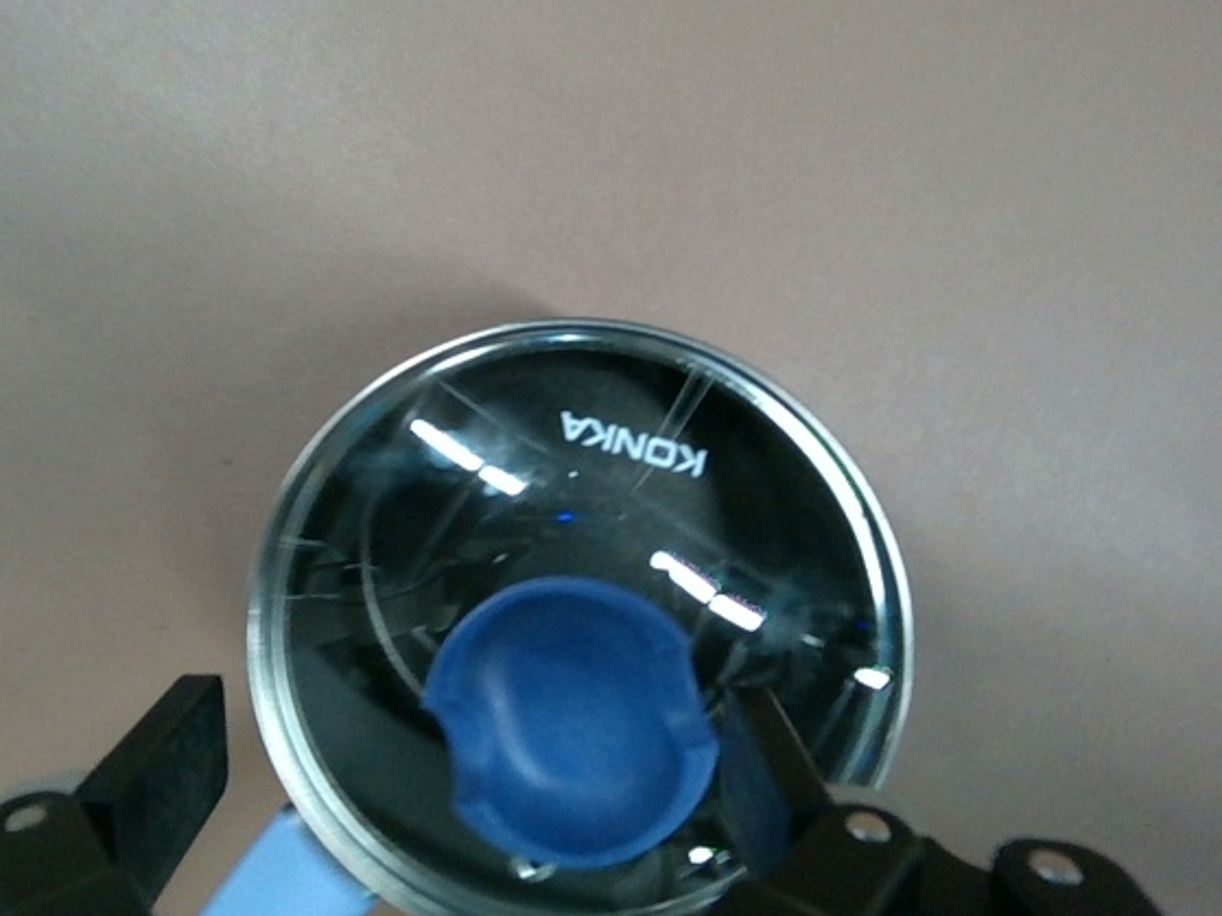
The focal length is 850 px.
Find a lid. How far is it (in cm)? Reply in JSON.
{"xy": [617, 455], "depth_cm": 21.5}
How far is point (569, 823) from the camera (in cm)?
17.3
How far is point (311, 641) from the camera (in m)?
0.230
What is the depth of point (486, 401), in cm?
21.9
